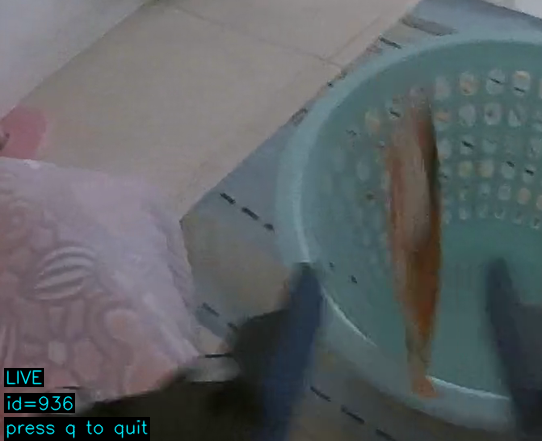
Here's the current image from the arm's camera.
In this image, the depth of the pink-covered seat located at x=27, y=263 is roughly 6.9 inches.
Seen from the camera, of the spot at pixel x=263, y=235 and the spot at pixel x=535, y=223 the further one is the spot at pixel x=263, y=235.
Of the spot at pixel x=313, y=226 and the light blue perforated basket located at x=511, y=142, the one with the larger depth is the light blue perforated basket located at x=511, y=142.
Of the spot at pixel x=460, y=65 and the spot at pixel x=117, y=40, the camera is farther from the spot at pixel x=117, y=40.
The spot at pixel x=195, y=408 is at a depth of 3.0 inches.
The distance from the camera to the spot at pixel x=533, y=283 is 15.1 inches.
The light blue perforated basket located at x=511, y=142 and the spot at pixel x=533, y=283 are 5.1 inches apart.
